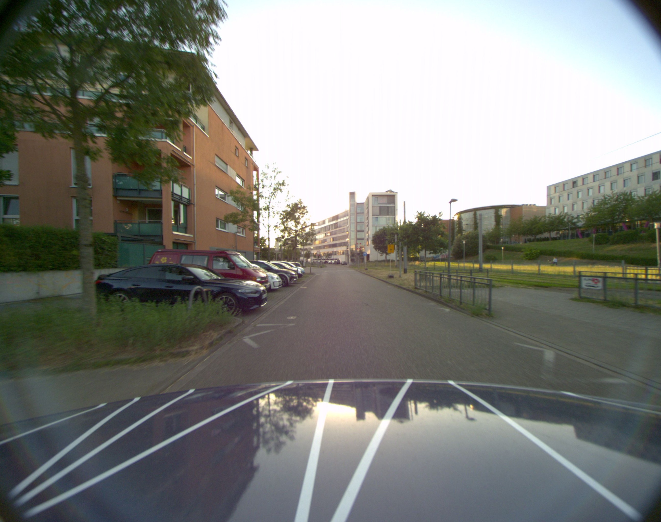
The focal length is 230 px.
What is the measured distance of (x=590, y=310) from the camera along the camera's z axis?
6.88 m

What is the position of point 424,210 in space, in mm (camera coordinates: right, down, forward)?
(6147, -3501, 15386)

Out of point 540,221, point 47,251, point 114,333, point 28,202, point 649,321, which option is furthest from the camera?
point 540,221

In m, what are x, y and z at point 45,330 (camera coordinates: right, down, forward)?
(-4.88, 1.15, 3.96)

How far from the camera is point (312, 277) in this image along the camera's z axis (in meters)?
23.7

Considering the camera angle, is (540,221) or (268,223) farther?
(540,221)

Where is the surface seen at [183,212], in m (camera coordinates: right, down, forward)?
(-10.53, -3.63, 16.50)

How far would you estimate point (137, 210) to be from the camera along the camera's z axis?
15454mm

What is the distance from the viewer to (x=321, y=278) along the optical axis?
22.4 m

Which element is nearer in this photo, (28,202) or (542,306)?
(542,306)

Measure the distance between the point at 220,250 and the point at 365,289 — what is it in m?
14.3

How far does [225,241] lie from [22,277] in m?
14.5

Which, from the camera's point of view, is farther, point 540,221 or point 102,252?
point 540,221

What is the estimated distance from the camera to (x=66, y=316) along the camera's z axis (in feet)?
15.6

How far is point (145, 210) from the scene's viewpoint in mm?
16241

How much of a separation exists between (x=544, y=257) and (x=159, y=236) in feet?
244

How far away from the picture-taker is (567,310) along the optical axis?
22.9 ft

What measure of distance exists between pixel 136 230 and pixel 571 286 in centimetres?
2402

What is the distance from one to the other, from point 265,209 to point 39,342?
12096mm

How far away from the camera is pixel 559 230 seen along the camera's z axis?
67.3 meters

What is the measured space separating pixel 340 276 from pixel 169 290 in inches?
728

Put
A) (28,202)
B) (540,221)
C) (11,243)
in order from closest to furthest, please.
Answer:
(11,243)
(28,202)
(540,221)

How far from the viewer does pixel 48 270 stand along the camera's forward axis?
26.9 ft
